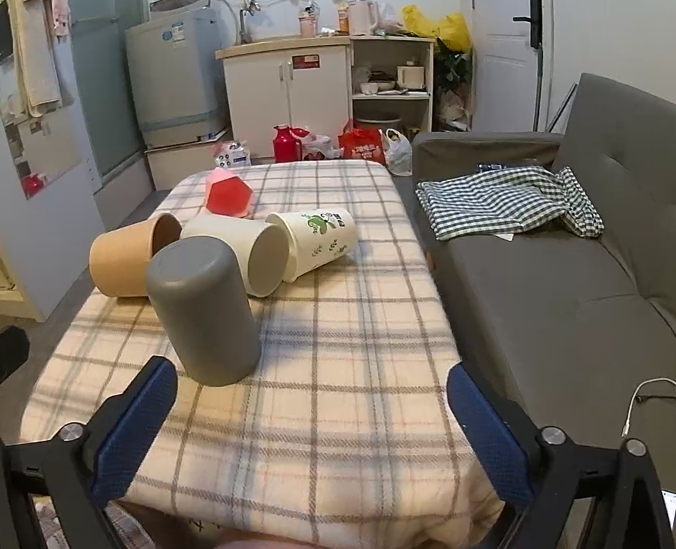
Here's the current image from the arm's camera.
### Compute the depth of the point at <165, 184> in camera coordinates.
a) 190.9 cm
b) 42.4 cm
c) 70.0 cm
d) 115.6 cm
a)

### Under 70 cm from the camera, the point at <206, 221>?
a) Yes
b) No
a)

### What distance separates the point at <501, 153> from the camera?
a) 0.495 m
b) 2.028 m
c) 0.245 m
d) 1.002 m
d)

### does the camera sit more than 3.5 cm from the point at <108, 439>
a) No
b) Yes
b)

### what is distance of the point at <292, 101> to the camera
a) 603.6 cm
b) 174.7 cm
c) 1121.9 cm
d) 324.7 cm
b)

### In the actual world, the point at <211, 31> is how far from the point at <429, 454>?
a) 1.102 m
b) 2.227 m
b)

